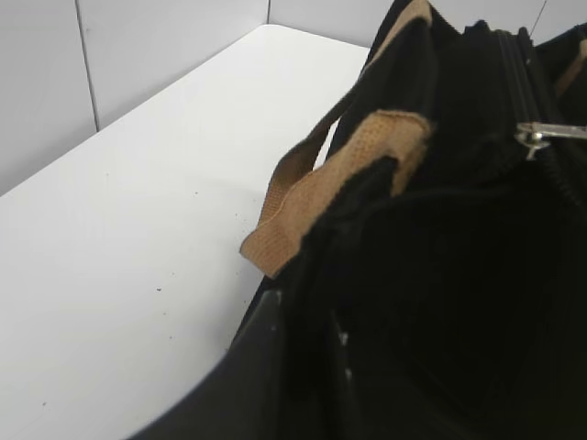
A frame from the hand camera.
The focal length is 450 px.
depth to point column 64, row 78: 41.6 cm
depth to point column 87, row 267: 32.6 cm
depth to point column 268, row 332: 9.4 cm
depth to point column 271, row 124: 51.9 cm
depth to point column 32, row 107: 39.3 cm
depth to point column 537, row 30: 69.6 cm
